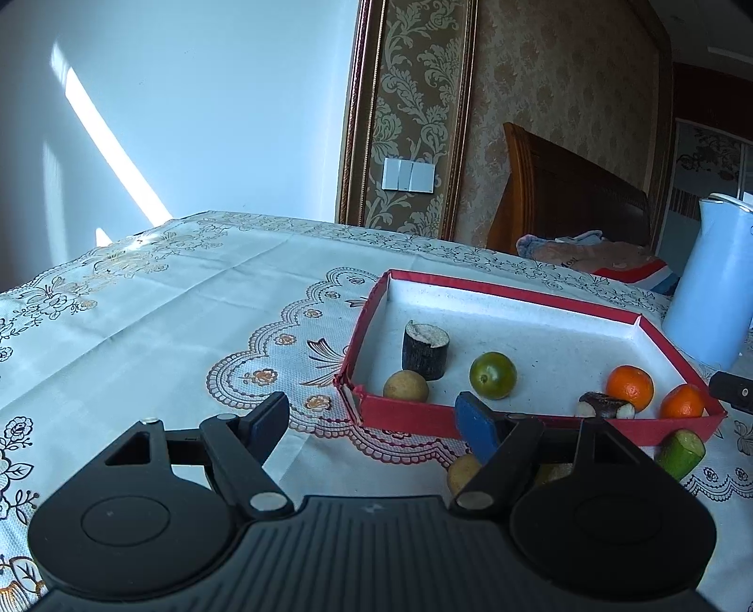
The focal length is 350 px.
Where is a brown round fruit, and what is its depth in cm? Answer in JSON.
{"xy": [406, 386], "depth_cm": 20.8}
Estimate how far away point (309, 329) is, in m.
0.30
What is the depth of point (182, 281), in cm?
36.2
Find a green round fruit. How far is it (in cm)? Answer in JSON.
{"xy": [493, 375], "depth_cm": 22.8}
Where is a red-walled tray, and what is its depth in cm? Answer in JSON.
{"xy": [410, 418], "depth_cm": 19.1}
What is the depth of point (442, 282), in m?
0.35
